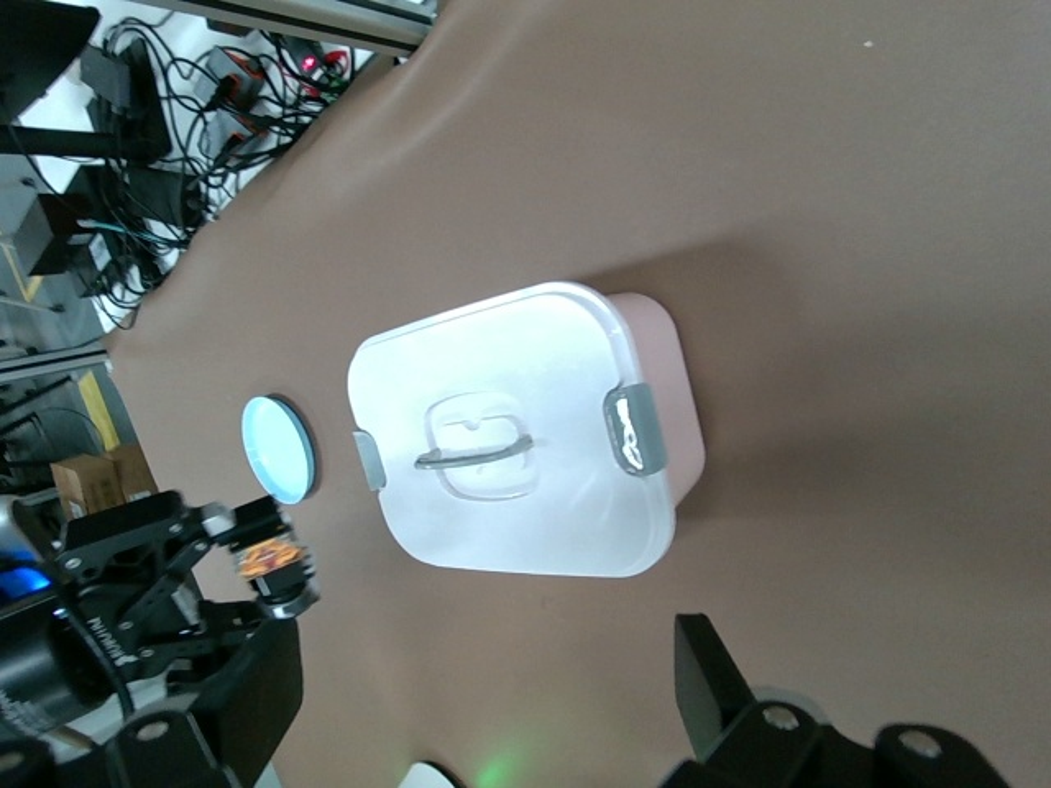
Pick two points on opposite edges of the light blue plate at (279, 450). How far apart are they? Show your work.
Physical size ≈ 18.3 cm
Edge pixels: (258, 397), (300, 501)
Size in pixels = √((300 − 258)² + (501 − 397)²) = 112 px
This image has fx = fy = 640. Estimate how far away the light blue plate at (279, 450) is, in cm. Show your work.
Distance from the camera = focal length × physical size ÷ size in pixels = 640 × 18.3 ÷ 112 = 104.6 cm
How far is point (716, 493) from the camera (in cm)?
59.8
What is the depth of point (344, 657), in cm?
112.0
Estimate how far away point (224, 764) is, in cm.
11.2
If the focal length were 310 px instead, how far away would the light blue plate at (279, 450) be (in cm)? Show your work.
Distance from the camera = focal length × physical size ÷ size in pixels = 310 × 18.3 ÷ 112 = 50.7 cm
